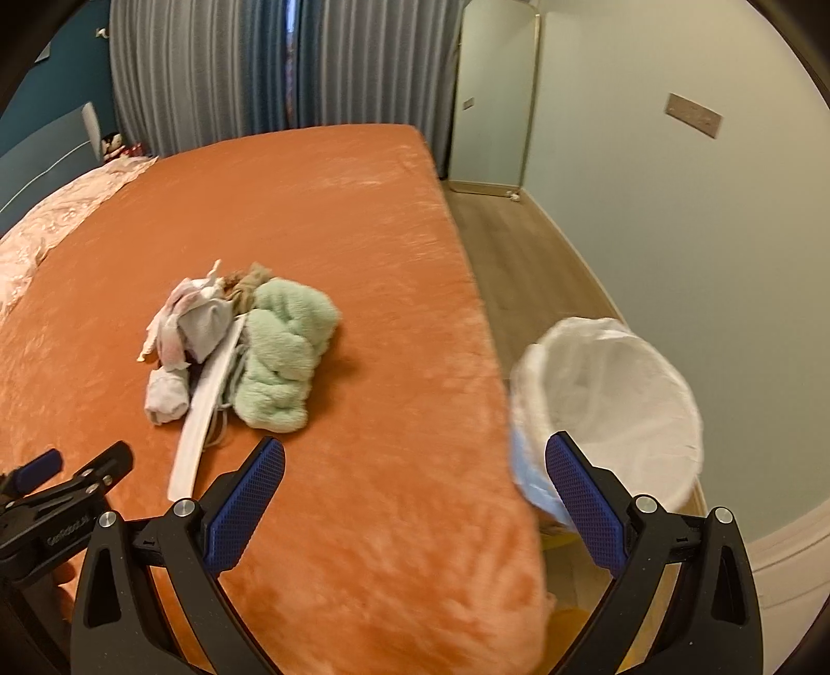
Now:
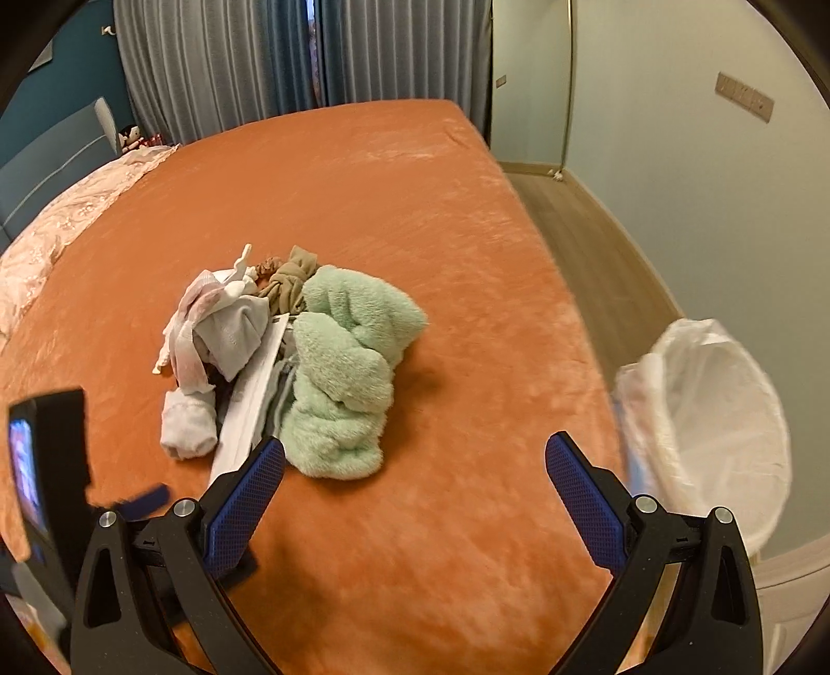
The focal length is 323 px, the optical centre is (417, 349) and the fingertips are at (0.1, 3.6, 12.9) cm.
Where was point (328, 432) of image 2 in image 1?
[266, 392]
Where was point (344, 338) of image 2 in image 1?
[279, 326]
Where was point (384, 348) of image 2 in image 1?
[308, 335]
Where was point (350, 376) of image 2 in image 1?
[281, 351]
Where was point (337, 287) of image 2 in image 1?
[277, 291]
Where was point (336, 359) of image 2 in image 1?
[273, 339]
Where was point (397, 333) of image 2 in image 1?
[317, 325]
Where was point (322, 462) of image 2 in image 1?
[261, 414]
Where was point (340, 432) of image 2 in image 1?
[275, 393]
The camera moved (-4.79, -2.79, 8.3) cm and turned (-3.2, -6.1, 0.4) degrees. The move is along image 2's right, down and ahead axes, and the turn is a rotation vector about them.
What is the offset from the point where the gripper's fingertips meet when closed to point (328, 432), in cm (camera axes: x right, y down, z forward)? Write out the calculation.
Match in image 1: (266, 392)
Lens distortion: small
With the camera's turn undone = (266, 392) rotated by (3.2, 6.1, -0.4) degrees = (307, 373)
Shift in y = 373 - 432 = -59 px
Pixels from centre = 373 - 349 = 24 px
Depth = (focal length * move down - pixels from centre * move ahead) / shift = (323 * (-2.79) - 24 * 8.3) / (-59) = (-901.17 - 199.2) / (-59) = -1100.37 / (-59) = 18.7 cm
Right of the camera: about -5.4 cm
Down from the camera: about 5.0 cm
Offset = (right, down, depth) - fingertips = (-5.4, 5.0, 18.7) - (0.1, 3.6, 12.9) = (-5.5, 1.4, 5.8) cm
Between the fingers? no
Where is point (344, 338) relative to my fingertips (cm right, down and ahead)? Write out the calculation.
Match in image 1: (279, 326)
Lens distortion: too large to triangulate
Depth: about 19.0 cm
Right of the camera = (x - centre x) * depth / focal length = (344 - 417) * 19.0 / 323 = -4.3 cm
Down from the camera = (y - centre y) * depth / focal length = (338 - 349) * 19.0 / 323 = -0.6 cm
Offset = (right, down, depth) - fingertips = (-4.3, -0.6, 19.0) - (0.1, 3.6, 12.9) = (-4.4, -4.2, 6.1) cm
Between the fingers? no
